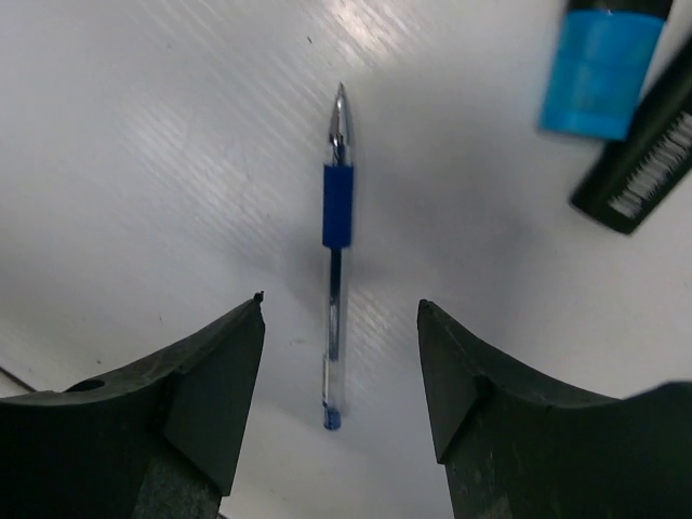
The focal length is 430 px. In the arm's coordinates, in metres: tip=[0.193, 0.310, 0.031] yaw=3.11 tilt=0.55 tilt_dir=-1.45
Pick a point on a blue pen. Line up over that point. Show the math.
Blue pen: at (337, 210)
Going straight down, the gripper lands at: (344, 293)
Offset right in the image ≈ -0.001 m
Offset up in the image ≈ 0.034 m
Image right, in the arm's axes = (cos(yaw), sin(yaw)) = (cos(3.11), sin(3.11)) = (-1.000, 0.032)
Image up, in the arm's axes = (-sin(yaw), cos(yaw)) = (-0.032, -1.000)
Move = offset right × image right + offset up × image up = -0.001 × (-1.000, 0.032) + 0.034 × (-0.032, -1.000) = (0.000, -0.034) m
Target = tip + move = (0.193, 0.310) + (0.000, -0.034) = (0.193, 0.276) m
Distance to move = √(0.000² + (-0.034)²) = 0.034 m
Lined up before the move (within 0.02 m)? 0.034 ≥ 0.02, so no
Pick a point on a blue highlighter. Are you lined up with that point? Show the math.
Blue highlighter: at (609, 38)
Going straight down, the gripper lands at: (344, 293)
Offset right in the image ≈ 0.075 m
Offset up in the image ≈ 0.086 m
Image right, in the arm's axes = (cos(yaw), sin(yaw)) = (cos(3.11), sin(3.11)) = (-1.000, 0.032)
Image up, in the arm's axes = (-sin(yaw), cos(yaw)) = (-0.032, -1.000)
Move = offset right × image right + offset up × image up = 0.075 × (-1.000, 0.032) + 0.086 × (-0.032, -1.000) = (-0.078, -0.084) m
Target = tip + move = (0.193, 0.310) + (-0.078, -0.084) = (0.115, 0.226) m
Distance to move = √((-0.078)² + (-0.084)²) = 0.115 m
Lined up (within 0.02 m)? 0.115 ≥ 0.02, so no
